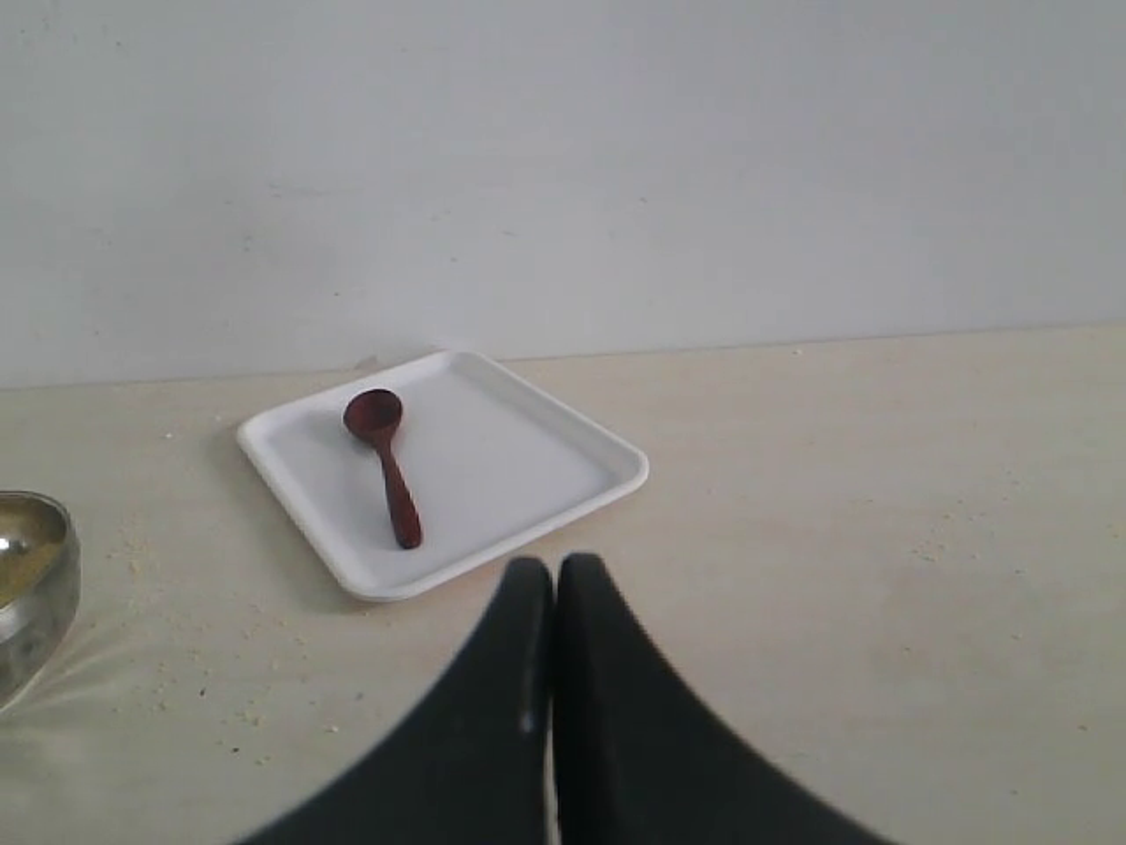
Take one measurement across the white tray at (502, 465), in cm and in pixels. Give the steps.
Actual size ≈ 19.5 cm
Edge pixels: (297, 523), (558, 401)
Size in the image = √((558 - 297)² + (523 - 401)²) = 288 px
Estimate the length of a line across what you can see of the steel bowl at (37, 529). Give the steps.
Actual size ≈ 8.8 cm
Edge pixels: (40, 495), (40, 669)
Size in the image = 669 - 495 = 174 px
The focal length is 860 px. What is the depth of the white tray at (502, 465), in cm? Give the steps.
Depth = focal length × actual size / size in the image = 860 × 19.5 / 288 = 58.2 cm
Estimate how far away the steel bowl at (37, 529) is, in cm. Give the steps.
Depth = focal length × actual size / size in the image = 860 × 8.8 / 174 = 43.5 cm
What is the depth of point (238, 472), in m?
0.578
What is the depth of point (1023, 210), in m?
0.631
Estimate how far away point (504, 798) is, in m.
0.064
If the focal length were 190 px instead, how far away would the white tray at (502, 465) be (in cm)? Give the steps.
Depth = focal length × actual size / size in the image = 190 × 19.5 / 288 = 12.9 cm
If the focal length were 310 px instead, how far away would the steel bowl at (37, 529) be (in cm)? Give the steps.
Depth = focal length × actual size / size in the image = 310 × 8.8 / 174 = 15.7 cm
